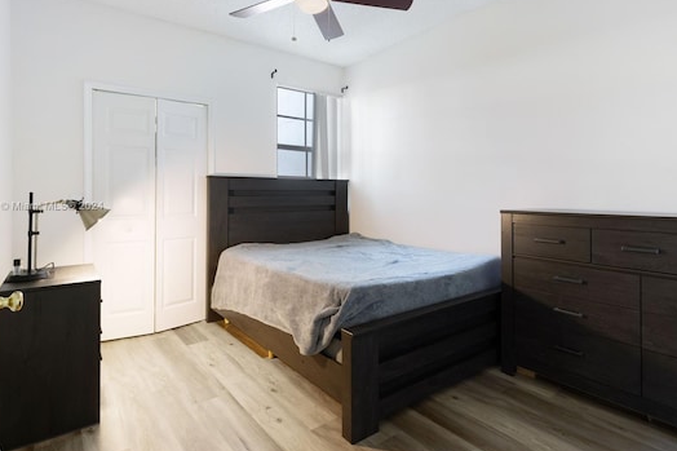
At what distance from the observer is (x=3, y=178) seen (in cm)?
240

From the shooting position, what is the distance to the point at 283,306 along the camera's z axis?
2.48 meters

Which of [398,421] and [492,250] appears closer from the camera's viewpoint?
[398,421]

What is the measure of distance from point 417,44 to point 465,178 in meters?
1.45

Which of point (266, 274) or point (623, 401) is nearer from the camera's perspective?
point (623, 401)

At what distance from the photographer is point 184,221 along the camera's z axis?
11.9 ft

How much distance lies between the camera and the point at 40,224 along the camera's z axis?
3001mm

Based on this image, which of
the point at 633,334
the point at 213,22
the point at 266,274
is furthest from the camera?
the point at 213,22

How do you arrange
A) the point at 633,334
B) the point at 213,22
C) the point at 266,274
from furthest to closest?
1. the point at 213,22
2. the point at 266,274
3. the point at 633,334

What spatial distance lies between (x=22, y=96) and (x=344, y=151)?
2982 mm

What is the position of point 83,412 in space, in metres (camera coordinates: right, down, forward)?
(-1.30, 0.95, 2.09)

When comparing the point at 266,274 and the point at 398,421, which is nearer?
the point at 398,421

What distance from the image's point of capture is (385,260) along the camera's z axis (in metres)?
3.03

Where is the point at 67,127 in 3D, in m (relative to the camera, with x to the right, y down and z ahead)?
(-2.09, -0.77, 3.06)

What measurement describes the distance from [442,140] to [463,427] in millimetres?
2379

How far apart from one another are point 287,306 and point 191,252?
165 cm

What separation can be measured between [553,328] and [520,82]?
1824 mm

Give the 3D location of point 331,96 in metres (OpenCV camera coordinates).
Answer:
(-0.08, -1.55, 4.59)

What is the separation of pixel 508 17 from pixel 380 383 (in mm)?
2851

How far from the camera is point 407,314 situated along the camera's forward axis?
2161 mm

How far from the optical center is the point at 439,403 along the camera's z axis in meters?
2.28

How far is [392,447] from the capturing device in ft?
6.25

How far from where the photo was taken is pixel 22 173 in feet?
9.54
